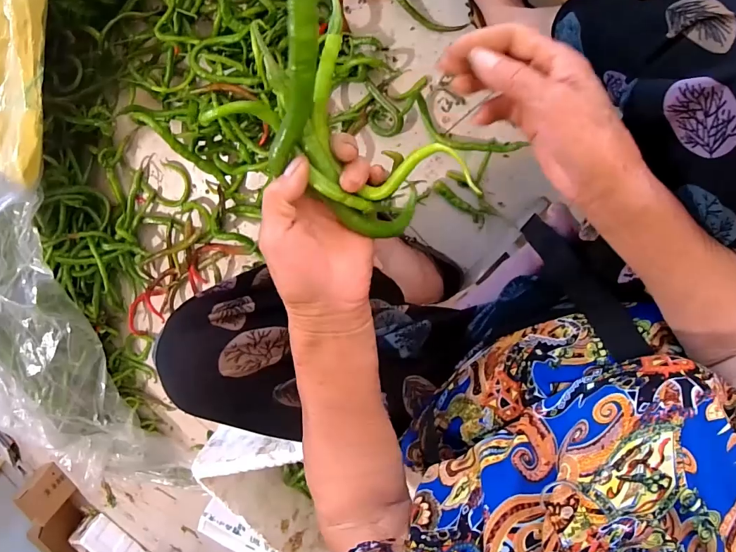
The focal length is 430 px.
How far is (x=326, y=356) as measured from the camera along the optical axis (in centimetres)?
30.4

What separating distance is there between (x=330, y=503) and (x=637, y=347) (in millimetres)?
281

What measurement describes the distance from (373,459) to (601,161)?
0.882 ft

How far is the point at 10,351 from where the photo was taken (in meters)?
0.74

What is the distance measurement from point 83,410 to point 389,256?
0.91 m

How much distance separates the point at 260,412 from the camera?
1.146 ft

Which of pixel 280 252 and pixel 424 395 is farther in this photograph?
pixel 424 395

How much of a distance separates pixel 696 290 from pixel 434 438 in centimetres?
26.9

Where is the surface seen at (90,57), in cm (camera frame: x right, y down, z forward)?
(-50.8, -38.7, 59.0)

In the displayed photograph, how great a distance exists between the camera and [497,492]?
239 millimetres

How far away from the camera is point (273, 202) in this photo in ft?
0.87

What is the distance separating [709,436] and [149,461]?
130.9cm

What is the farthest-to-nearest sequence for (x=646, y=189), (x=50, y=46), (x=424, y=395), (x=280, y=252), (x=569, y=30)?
(x=50, y=46) > (x=424, y=395) > (x=569, y=30) > (x=280, y=252) > (x=646, y=189)

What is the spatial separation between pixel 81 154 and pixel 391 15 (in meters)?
0.63

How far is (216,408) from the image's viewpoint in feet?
1.12

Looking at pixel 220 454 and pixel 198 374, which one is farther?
pixel 220 454

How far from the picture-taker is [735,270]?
214mm

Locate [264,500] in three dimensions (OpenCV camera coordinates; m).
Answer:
(-0.223, 0.478, 0.811)

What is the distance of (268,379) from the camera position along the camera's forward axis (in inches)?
13.63

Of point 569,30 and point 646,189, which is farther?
point 569,30

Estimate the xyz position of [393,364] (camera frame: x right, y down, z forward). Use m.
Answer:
(0.026, 0.091, 0.438)

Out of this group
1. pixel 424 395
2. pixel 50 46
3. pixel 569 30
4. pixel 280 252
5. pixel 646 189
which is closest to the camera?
pixel 646 189

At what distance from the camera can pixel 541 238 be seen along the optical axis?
0.47m
